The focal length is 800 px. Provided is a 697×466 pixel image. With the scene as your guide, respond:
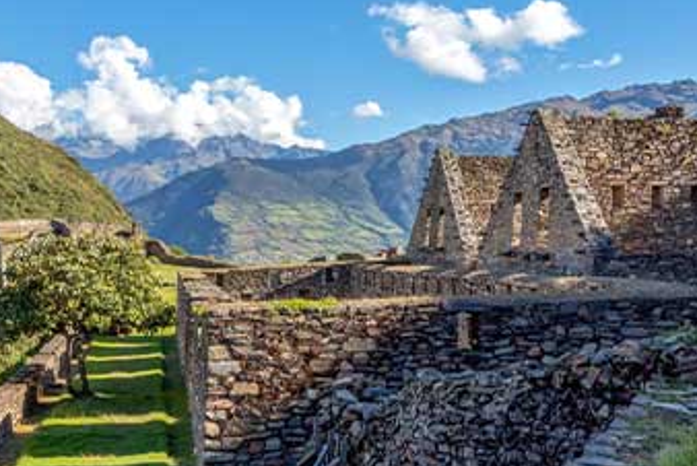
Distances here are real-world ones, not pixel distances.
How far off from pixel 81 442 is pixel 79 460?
128 cm

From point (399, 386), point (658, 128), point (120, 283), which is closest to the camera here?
point (399, 386)

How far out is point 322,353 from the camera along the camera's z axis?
1013 centimetres

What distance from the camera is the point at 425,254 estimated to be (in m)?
22.1

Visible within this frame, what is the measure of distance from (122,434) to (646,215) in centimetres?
1097

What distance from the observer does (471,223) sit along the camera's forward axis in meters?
20.1

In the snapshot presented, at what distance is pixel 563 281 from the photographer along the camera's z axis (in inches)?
484

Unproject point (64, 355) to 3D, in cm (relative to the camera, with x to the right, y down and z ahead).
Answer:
(-731, 317, 2013)

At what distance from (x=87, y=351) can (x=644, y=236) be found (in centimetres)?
1586

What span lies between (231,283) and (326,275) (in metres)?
2.85

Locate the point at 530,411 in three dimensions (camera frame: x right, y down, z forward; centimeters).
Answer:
(142, 140, 631)

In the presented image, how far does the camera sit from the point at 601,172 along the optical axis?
643 inches

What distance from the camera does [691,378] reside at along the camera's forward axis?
6.23m

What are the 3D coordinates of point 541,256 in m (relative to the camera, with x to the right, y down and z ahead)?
(3.83, 0.48, 16.13)

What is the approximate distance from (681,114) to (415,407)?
13077 millimetres

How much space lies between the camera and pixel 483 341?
400 inches

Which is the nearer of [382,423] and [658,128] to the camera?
[382,423]

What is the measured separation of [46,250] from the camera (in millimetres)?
19180

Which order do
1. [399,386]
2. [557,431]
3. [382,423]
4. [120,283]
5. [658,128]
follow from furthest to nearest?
1. [120,283]
2. [658,128]
3. [399,386]
4. [382,423]
5. [557,431]

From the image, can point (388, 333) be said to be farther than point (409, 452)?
Yes

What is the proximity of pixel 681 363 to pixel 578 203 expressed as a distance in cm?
926

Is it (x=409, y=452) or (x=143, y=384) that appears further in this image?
(x=143, y=384)

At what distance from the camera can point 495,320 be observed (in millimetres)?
10203
